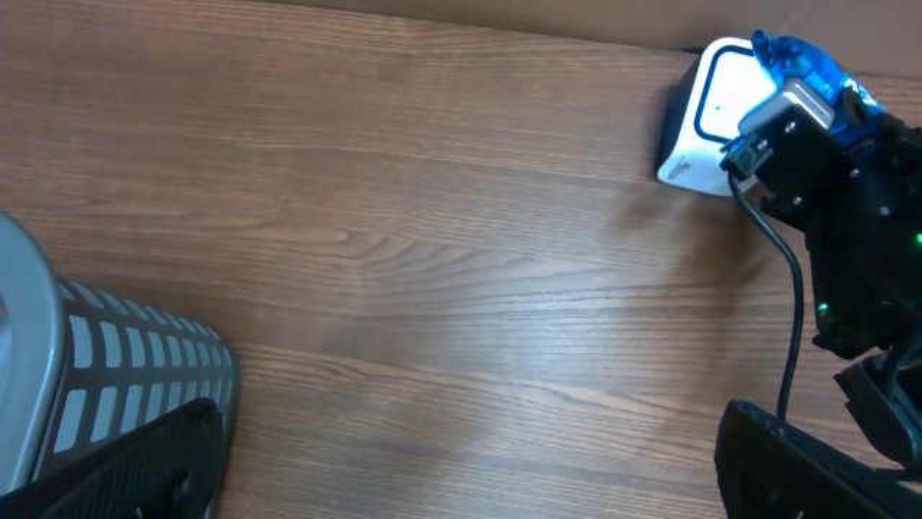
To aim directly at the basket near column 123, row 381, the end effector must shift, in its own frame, down.
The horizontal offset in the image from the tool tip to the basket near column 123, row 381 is 18cm to the left.
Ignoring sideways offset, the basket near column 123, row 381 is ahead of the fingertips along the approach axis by 13cm.
